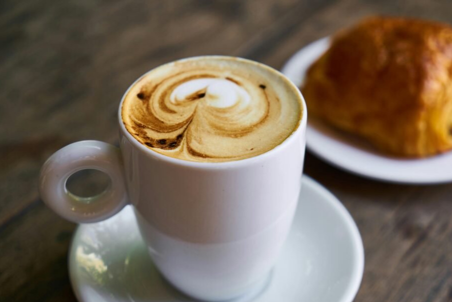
Which would the camera see as farther away: the white coffee mug or the pastry?
The pastry.
Tell me if the mug handle would slide into a 9 centimeters opening without touching the sides.
Yes.
Quick check: width of the white coffee mug?
9.9 centimeters.
How far does the camera sit from the mug handle?
32.7 centimeters.
